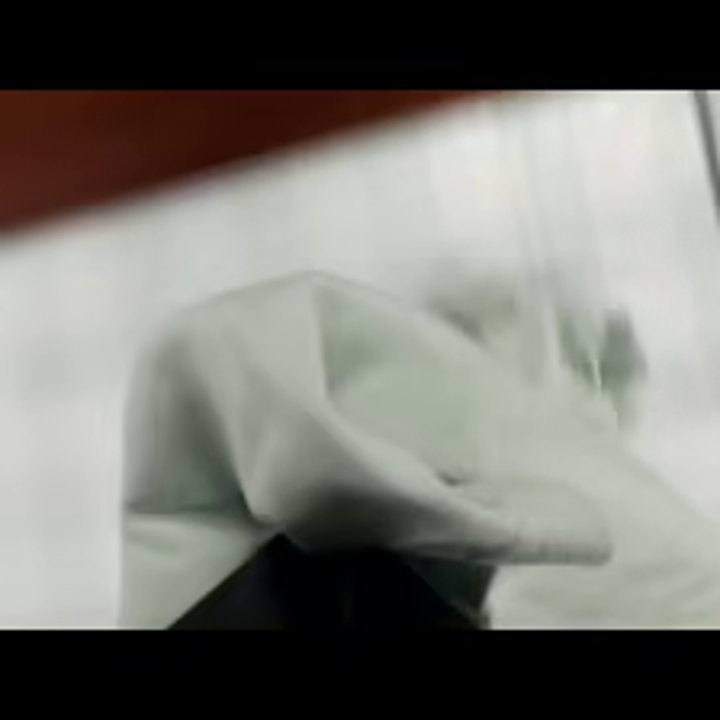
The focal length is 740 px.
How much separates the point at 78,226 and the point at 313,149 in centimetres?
16.4

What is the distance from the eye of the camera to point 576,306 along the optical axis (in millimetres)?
412

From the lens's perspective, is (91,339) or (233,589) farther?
(91,339)

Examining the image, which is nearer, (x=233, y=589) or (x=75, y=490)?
(x=233, y=589)

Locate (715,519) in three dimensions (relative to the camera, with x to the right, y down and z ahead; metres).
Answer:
(0.205, 0.061, 0.377)

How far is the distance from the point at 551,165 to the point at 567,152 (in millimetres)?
12

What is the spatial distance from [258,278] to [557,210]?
0.596ft

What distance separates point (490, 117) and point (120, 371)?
277 mm

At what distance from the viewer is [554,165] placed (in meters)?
0.434

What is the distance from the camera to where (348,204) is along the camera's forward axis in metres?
0.456

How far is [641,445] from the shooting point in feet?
1.281

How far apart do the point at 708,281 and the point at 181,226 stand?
0.314m

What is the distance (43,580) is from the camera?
0.464 metres

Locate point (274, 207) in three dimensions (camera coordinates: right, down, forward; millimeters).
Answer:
(-24, -122, 467)

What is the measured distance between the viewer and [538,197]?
1.417ft

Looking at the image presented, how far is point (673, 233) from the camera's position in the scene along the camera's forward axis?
413mm

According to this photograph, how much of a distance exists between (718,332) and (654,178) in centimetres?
9.6

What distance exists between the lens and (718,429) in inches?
15.31

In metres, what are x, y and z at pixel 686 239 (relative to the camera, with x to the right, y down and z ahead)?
(0.208, -0.089, 0.411)

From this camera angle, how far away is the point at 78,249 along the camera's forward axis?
0.488 m

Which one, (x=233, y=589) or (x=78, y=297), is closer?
(x=233, y=589)
